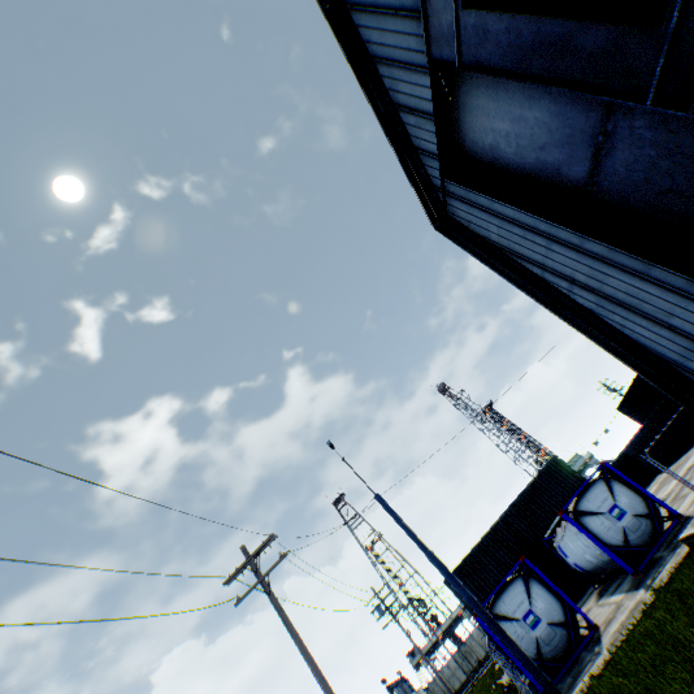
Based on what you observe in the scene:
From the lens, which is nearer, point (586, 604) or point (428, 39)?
point (428, 39)

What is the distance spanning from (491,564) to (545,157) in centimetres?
2713

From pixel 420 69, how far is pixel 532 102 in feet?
10.5

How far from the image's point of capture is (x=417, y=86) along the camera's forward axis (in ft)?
37.9

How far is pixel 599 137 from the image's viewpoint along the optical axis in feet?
30.0

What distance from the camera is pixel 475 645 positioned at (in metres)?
56.4

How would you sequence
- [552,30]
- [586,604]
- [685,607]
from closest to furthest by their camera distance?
[552,30], [685,607], [586,604]

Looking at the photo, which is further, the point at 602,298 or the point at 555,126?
the point at 602,298

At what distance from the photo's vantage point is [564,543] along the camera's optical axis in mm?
19404

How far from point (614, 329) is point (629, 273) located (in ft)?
7.42

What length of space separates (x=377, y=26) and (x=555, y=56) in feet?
17.8

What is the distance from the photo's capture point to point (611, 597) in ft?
52.5

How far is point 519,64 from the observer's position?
873cm

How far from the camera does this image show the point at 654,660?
7.55 meters

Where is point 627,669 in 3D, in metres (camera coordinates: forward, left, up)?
(8.16, -5.49, -6.29)

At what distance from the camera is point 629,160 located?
9.00 m

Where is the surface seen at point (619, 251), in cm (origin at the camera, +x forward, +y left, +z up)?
(1024, -683, 241)

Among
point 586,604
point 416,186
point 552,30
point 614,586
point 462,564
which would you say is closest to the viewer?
point 552,30

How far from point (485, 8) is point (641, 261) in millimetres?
6906

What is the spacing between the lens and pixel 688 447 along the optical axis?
2887cm

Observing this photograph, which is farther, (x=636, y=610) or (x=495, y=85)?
(x=636, y=610)

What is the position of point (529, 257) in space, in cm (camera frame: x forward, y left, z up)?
(1292, -577, 282)

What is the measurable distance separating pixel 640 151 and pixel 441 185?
19.6 ft
